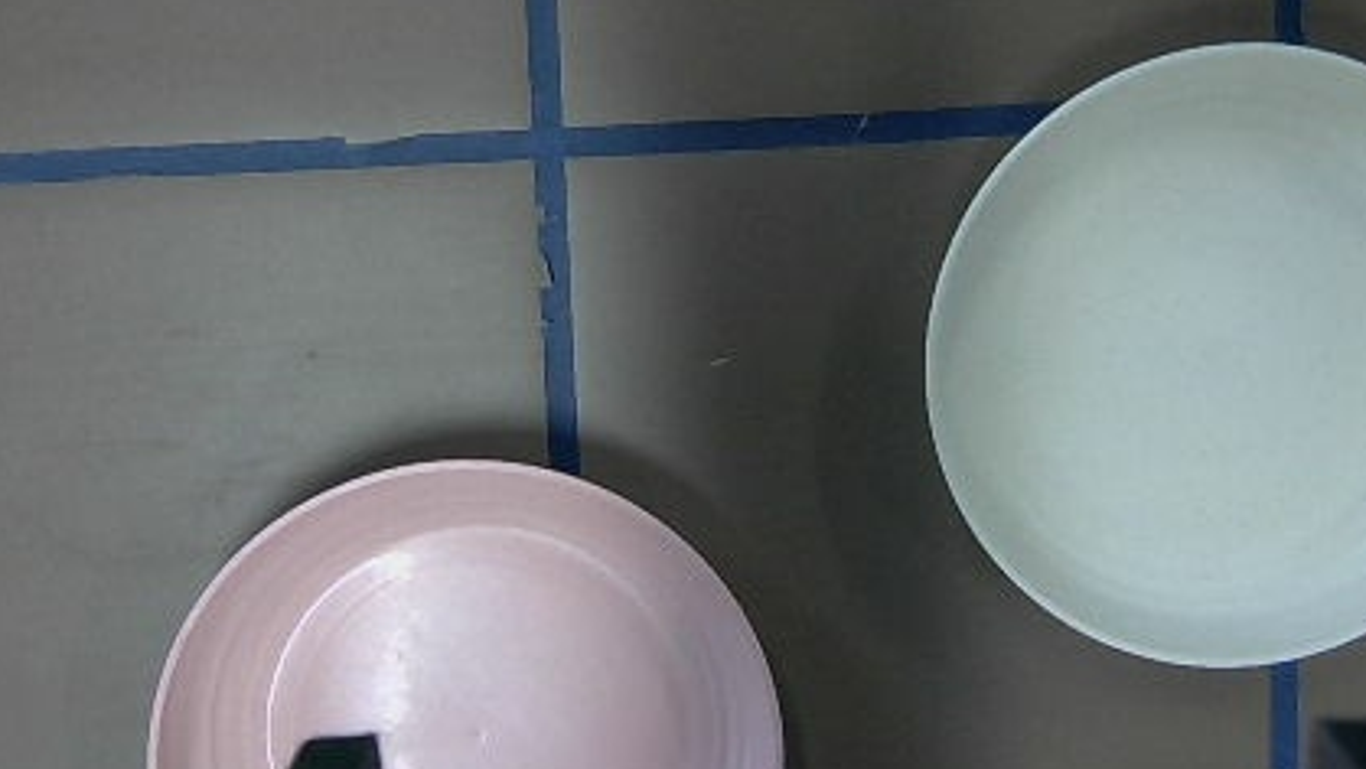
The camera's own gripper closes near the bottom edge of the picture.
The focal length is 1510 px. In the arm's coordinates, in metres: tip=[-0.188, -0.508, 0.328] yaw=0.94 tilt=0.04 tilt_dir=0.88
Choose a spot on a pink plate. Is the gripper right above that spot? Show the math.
Pink plate: pixel (555, 669)
Going straight down, the gripper lands at: (712, 283)
Error right in the image ≈ -0.055 m
Error up in the image ≈ -0.132 m
Image right, in the arm's axes = (cos(yaw), sin(yaw)) = (cos(0.94), sin(0.94)) = (0.590, 0.808)
Image up, in the arm's axes = (-sin(yaw), cos(yaw)) = (-0.808, 0.590)
Move = error right * image right + error up * image up = -0.055 * (0.590, 0.808) + (-0.132) * (-0.808, 0.590) = (0.074, -0.122) m
New position = tip + move = (-0.188, -0.508) + (0.074, -0.122) = (-0.114, -0.630) m
Length of the move = sqrt(0.074^2 + (-0.122)^2) = 0.143 m
Lined up (within 0.02 m)? 0.143 >= 0.02, so no
